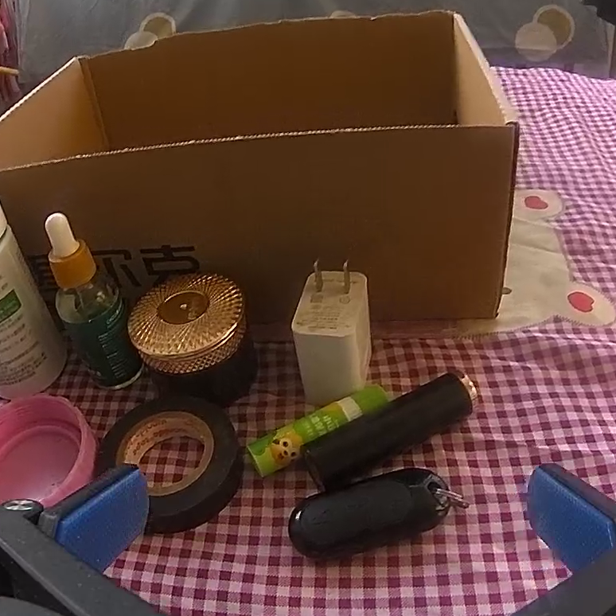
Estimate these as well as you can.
If objects were handed over in order from the top of the image to the bottom, which of the white plug charger or the fob would be handed over first?

the white plug charger

If someone viewed this photo upside down, would the white plug charger look higher than the fob to them?

no

